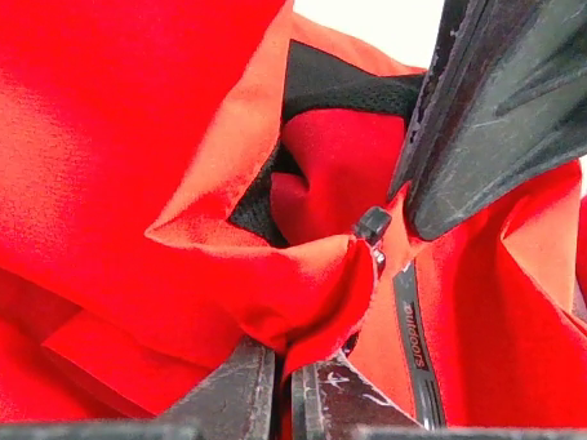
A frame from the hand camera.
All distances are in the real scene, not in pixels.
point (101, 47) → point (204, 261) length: 9 cm
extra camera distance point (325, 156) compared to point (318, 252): 8 cm
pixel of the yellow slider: not visible
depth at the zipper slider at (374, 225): 12 cm
